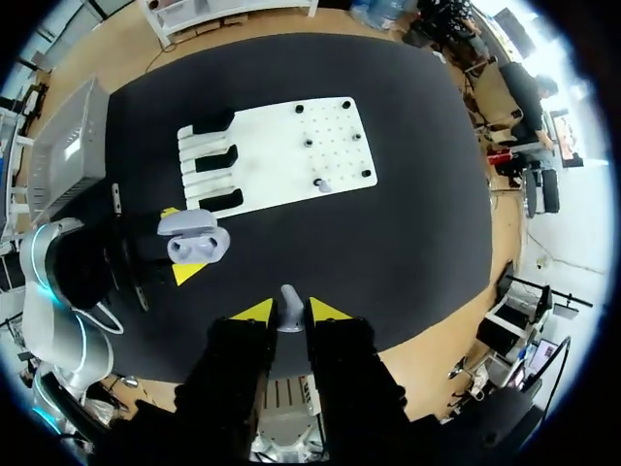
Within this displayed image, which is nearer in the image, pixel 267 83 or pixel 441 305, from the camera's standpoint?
pixel 267 83

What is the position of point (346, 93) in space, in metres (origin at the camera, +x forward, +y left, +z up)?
(0.296, -0.084, 0.231)

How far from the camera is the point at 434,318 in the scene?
358 millimetres

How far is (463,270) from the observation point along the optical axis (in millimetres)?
359

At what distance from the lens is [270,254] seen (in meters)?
0.30

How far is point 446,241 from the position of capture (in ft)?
1.13

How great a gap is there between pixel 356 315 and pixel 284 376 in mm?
190

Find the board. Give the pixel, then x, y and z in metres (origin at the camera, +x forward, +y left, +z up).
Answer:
(281, 146), at (0.287, 0.025, 0.119)

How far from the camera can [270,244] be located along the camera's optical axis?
11.89 inches

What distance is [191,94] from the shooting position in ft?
0.87

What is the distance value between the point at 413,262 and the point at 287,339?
0.27 meters

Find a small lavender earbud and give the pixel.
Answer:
[289, 307]

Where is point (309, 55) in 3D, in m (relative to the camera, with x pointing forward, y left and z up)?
(0.282, -0.019, 0.316)

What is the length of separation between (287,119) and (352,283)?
282 mm

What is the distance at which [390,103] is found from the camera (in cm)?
30.7

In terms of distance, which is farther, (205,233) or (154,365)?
(154,365)

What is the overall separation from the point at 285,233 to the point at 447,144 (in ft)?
1.28

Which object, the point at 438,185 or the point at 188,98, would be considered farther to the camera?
the point at 438,185

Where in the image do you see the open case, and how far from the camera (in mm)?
(194, 239), 139 mm

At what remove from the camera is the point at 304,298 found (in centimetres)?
31.6
